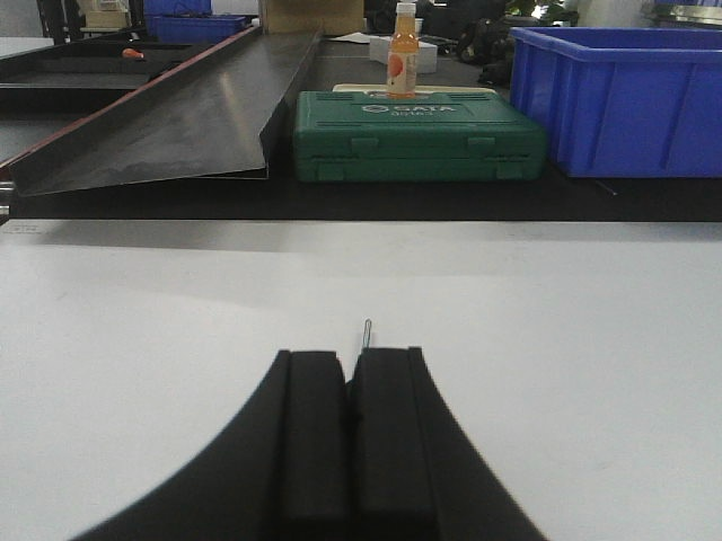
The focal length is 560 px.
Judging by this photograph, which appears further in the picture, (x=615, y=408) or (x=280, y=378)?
(x=615, y=408)

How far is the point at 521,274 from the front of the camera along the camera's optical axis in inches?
24.39

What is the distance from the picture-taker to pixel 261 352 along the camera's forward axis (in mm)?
481

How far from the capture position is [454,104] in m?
0.884

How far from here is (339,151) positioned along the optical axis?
0.745m

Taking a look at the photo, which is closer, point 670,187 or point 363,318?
point 363,318

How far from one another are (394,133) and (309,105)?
0.182 meters

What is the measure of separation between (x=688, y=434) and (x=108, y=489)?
396 mm

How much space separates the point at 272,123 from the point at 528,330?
42.5 cm

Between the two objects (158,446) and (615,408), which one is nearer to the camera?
(158,446)

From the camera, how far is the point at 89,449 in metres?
0.382

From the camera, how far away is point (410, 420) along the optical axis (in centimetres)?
9.1

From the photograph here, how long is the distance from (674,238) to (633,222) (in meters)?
0.055

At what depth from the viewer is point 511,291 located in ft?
1.919

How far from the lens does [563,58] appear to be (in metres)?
0.786

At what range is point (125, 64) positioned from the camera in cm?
231.3

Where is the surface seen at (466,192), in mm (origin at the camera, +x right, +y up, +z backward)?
(159, 72, -769)

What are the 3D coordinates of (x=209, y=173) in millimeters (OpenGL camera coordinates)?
(-167, 84, -660)

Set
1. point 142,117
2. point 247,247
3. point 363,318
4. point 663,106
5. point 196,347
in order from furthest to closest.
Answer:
point 142,117 > point 663,106 > point 247,247 > point 363,318 > point 196,347

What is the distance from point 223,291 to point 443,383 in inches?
9.86

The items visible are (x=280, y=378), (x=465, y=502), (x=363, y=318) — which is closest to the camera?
(x=465, y=502)

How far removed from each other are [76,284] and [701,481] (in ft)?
1.864

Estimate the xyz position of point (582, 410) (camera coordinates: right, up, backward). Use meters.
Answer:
(0.173, -0.125, -0.421)
